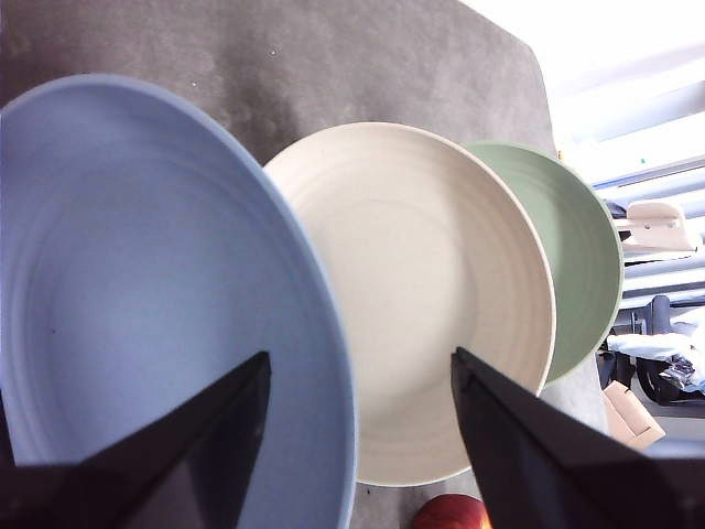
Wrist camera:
Depth reading at the point at x=393, y=244? Answer in a sentence.
Relative to the camera, the point at x=393, y=244 sits at a depth of 0.291 metres.
what depth is the point at x=2, y=409 at
Answer in a sentence.
The range from the camera to the point at x=2, y=409 is 0.217 metres.
Please verify whether the lens is less than 0.24 metres from the point at x=24, y=107. Return a boolean.
True
At what distance from the camera does the point at x=270, y=447 appear? Answer in a sentence.
The estimated depth of the point at x=270, y=447 from the camera is 0.167 metres.
